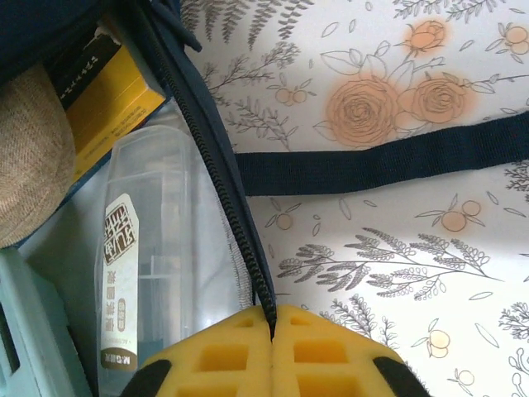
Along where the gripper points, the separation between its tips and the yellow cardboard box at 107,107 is 0.104 m.
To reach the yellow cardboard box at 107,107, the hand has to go left.
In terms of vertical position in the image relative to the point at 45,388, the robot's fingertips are further up.
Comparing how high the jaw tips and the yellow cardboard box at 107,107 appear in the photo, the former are lower.
